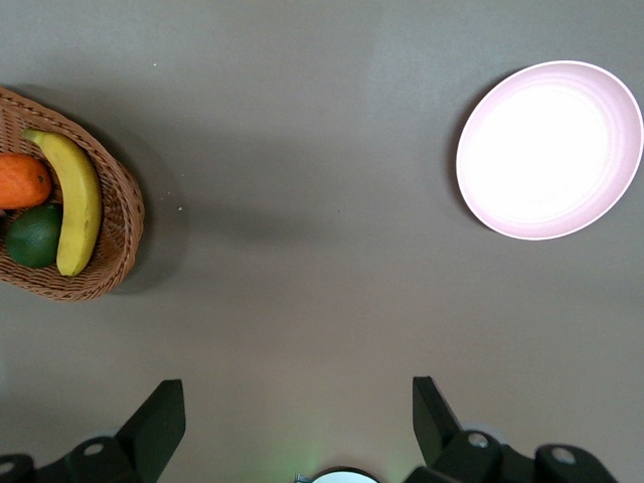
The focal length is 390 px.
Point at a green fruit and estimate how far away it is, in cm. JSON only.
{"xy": [34, 233], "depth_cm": 48.3}
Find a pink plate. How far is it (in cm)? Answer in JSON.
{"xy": [548, 155], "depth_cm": 44.8}
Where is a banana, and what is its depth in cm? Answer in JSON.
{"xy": [72, 166], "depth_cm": 46.8}
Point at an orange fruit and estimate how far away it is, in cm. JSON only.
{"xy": [25, 181], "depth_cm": 46.5}
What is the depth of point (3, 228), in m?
0.531
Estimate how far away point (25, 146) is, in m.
0.506
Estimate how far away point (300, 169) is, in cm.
49.1
